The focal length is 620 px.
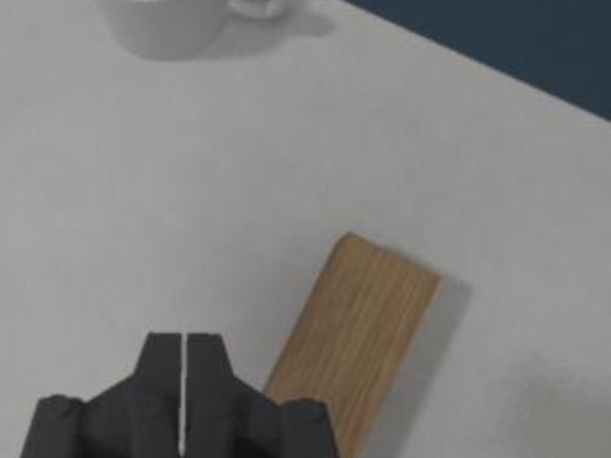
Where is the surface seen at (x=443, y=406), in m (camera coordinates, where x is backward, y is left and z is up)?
(-0.379, -0.076, -0.100)

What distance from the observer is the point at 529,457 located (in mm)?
380

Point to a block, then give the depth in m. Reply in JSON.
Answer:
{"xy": [344, 352], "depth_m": 0.326}

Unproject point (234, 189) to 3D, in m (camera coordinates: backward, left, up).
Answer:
(-0.385, 0.044, 0.024)

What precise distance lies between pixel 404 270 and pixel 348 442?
0.090 m

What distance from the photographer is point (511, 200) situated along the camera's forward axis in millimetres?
400

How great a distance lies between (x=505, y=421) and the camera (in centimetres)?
38.2

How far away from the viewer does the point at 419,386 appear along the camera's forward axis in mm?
380

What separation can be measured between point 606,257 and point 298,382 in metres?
0.204

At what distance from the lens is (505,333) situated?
389 millimetres

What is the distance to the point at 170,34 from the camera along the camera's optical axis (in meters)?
0.355

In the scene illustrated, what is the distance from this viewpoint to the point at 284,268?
381 mm

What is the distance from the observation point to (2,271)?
36.4cm
